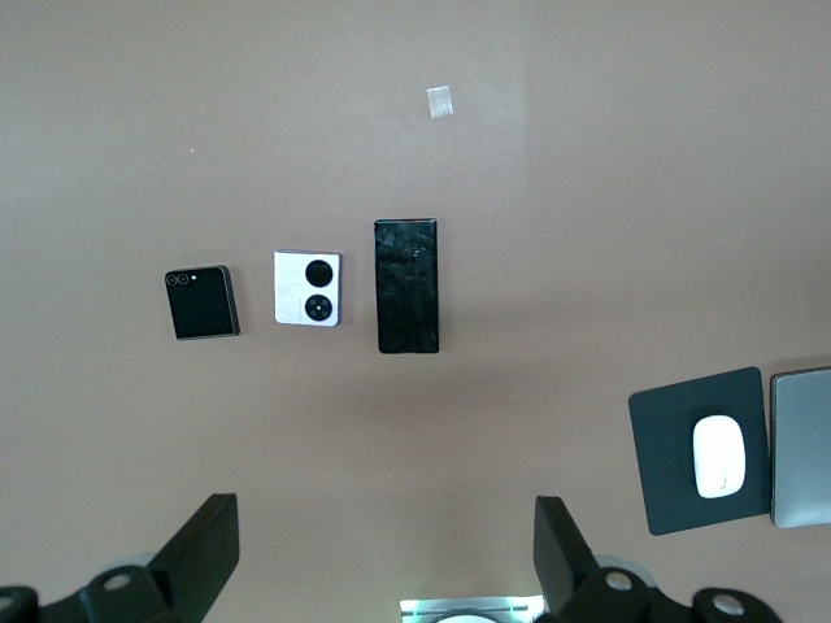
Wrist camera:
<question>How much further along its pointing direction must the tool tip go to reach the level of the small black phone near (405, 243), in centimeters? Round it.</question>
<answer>Looks like 41 cm.</answer>
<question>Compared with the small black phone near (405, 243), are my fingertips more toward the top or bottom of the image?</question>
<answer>The fingertips are nearer the bottom of the image than the small black phone near (405, 243).</answer>
